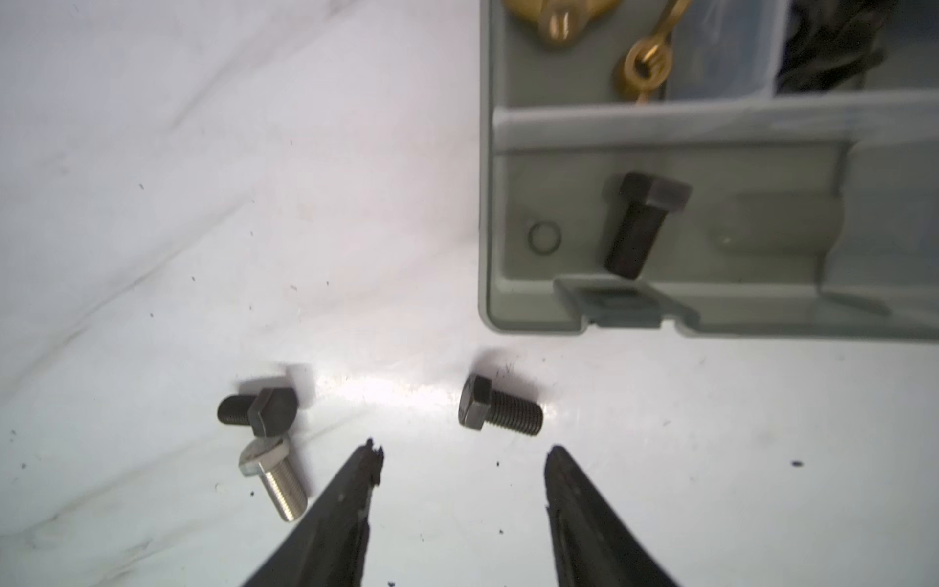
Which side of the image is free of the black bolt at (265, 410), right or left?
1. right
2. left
1
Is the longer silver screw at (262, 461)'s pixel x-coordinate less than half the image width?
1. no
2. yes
2
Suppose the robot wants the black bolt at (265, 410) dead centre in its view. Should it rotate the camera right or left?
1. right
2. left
2
